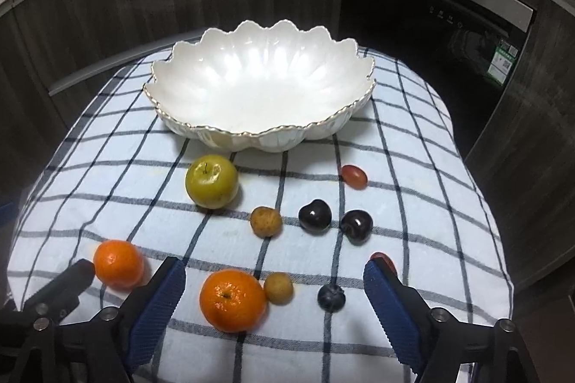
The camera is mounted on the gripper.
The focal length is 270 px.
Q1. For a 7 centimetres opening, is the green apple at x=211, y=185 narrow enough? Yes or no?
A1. Yes

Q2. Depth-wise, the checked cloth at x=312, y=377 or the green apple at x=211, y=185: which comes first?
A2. The checked cloth

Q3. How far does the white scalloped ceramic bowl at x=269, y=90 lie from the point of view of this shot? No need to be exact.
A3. 36 centimetres

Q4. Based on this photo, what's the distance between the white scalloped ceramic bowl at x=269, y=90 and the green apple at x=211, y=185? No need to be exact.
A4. 20 centimetres

